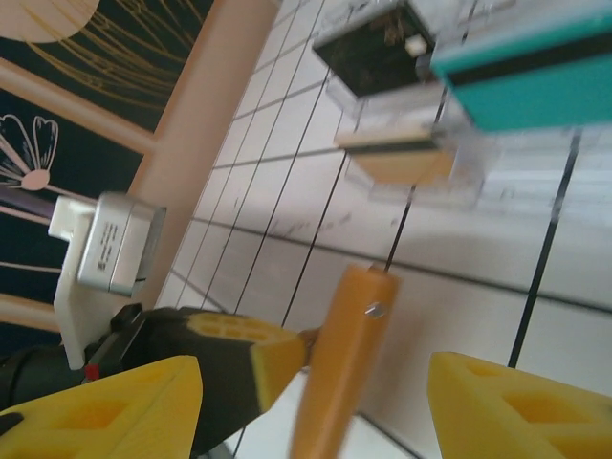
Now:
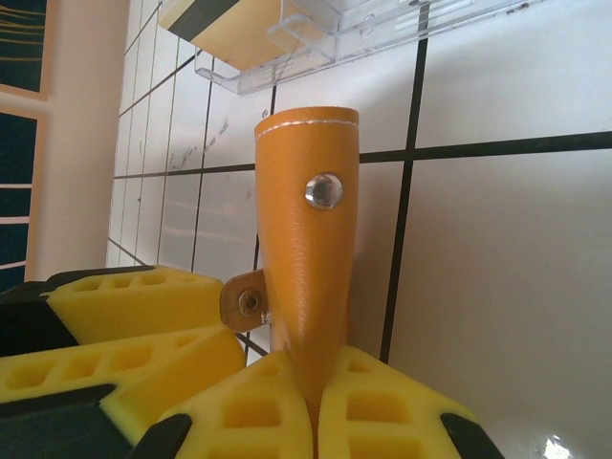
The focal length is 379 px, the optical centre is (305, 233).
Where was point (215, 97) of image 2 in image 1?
[339, 191]
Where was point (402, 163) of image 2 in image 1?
[526, 295]
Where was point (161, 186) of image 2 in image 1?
[255, 244]
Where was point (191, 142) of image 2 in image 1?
[303, 218]
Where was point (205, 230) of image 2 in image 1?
[305, 296]
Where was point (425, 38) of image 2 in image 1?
[555, 222]
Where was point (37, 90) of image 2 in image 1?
[152, 132]
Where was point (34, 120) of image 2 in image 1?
[142, 155]
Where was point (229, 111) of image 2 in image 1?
[353, 207]
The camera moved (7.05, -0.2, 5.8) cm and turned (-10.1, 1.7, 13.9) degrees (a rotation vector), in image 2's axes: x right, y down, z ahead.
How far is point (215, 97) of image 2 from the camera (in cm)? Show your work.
In image 1: (339, 191)
Lens distortion: small
With the camera's turn undone = (339, 191) rotated by (10.1, -1.7, -13.9) degrees = (309, 116)
Disparity in x = 309 − 215 = 94 px
Pixels from centre = 309 − 305 = 4 px
Depth = (focal length × move right − pixels from centre × move ahead) / disparity = (379 × 7.05 − 4 × 5.8) / 94 = (2671.95 − 23.2) / 94 = 2648.75 / 94 = 28.2 cm
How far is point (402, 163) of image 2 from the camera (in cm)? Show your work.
In image 1: (526, 295)
Lens distortion: small
With the camera's turn undone = (526, 295) rotated by (10.1, -1.7, -13.9) degrees = (511, 175)
Disparity in x = 511 − 402 = 109 px
Pixels from centre = 511 − 305 = 206 px
Depth = (focal length × move right − pixels from centre × move ahead) / disparity = (379 × 7.05 − 206 × 5.8) / 109 = (2671.95 − 1194.8) / 109 = 1477.15 / 109 = 13.6 cm
